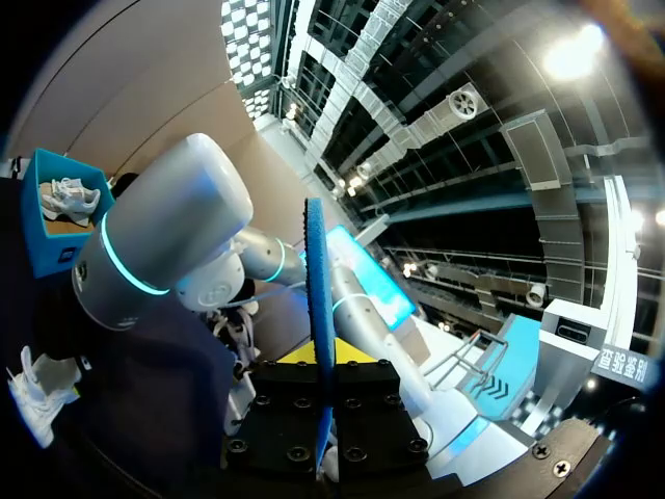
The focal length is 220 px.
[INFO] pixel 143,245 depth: 0.11 m
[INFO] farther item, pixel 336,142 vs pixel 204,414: pixel 336,142
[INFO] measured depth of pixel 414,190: 5.50 m
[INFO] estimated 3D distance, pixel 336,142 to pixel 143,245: 7.19 m
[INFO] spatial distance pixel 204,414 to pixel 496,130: 4.69 m
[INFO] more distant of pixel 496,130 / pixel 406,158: pixel 406,158
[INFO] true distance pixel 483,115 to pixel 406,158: 2.52 m
